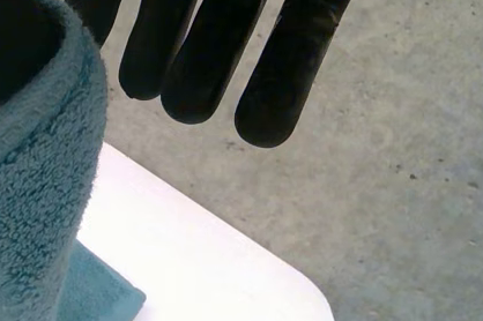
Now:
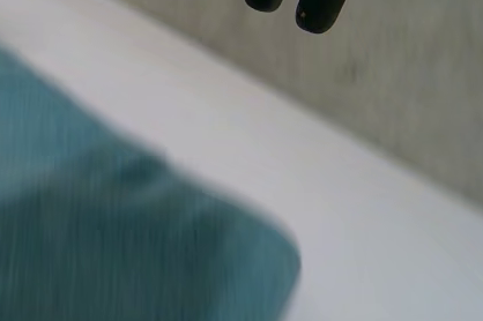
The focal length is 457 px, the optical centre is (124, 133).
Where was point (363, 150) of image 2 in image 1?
[115, 155]
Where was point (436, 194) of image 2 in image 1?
[165, 189]
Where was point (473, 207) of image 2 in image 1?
[193, 199]
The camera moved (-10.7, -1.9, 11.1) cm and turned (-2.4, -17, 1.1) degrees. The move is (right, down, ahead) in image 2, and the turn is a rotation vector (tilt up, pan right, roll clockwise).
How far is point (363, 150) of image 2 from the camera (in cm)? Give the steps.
In image 1: (115, 155)
Lens distortion: small
Without the rotation = (115, 155) rotated by (2.4, 17, -1.1) degrees = (254, 135)
Parallax in x = 254 - 363 = -109 px
Pixels from centre = 254 - 124 = 130 px
Depth = (focal length * move right - pixels from centre * move ahead) / parallax = (457 * (-10.7) - 130 * 11.1) / (-109) = (-4889.9 - 1443) / (-109) = -6332.9 / (-109) = 58.1 cm
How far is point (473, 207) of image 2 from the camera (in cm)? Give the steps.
In image 1: (193, 199)
Lens distortion: too large to triangulate
Estimated depth ~ 54.9 cm
